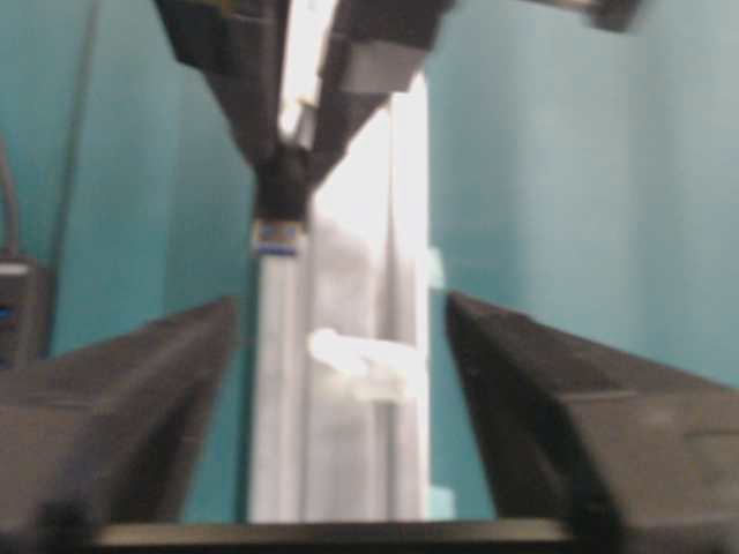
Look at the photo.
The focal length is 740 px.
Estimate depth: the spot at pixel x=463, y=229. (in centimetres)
30.5
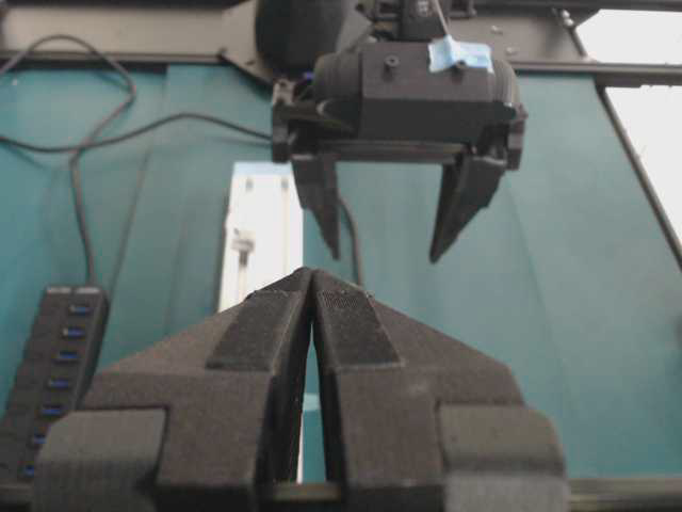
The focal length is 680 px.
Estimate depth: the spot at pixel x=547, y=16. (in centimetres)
87.0
